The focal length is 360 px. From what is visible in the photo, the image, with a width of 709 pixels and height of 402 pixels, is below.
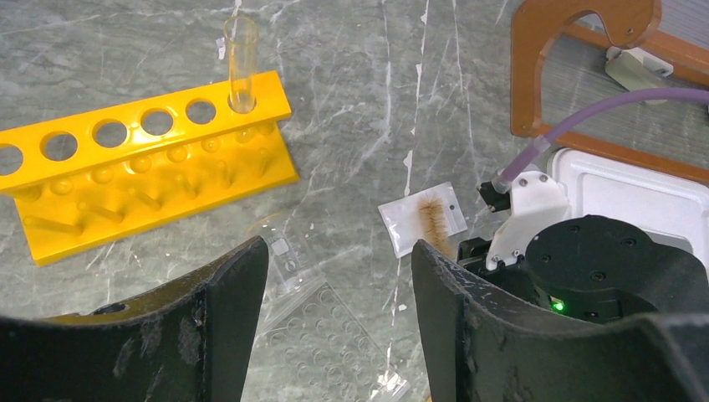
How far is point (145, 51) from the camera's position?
359mm

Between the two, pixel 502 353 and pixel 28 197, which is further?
pixel 28 197

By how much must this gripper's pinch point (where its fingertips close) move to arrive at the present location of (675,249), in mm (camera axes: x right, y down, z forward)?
(154, 4, 15)

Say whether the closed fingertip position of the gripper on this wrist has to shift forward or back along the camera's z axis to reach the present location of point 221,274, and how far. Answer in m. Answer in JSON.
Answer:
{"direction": "back", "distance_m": 0.049}

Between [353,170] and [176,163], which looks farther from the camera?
[353,170]

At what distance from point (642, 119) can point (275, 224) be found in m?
0.558

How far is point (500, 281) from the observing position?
26.6cm

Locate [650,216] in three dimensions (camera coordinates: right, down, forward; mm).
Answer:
(401, 18, 483)

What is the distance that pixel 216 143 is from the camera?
35.0cm

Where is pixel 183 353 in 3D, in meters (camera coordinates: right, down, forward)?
(-0.036, 0.032, 0.076)

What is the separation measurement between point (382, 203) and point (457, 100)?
17.1cm

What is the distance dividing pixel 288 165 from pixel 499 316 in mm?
310

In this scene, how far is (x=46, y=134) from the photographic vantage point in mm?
243

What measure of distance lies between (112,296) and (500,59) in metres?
0.520

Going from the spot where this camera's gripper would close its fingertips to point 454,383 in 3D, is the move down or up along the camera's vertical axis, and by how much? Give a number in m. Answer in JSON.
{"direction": "down", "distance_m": 0.026}

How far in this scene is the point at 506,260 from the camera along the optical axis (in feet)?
0.885

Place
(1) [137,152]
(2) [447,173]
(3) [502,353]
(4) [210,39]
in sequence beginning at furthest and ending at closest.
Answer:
(2) [447,173], (4) [210,39], (1) [137,152], (3) [502,353]

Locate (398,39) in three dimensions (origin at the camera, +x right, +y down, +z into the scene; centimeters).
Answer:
(5.5, -20.1, 44.3)

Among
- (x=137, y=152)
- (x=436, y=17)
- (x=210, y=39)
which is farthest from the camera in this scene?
(x=436, y=17)

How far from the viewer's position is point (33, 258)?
0.292 m

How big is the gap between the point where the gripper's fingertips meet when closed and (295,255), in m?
0.218

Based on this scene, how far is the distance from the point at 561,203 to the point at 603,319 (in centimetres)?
10.0

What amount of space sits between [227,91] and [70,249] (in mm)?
189

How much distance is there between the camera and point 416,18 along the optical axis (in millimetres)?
456

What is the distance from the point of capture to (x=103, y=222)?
30.9 cm

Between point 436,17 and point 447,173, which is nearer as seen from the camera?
point 447,173

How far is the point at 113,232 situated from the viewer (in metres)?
0.310
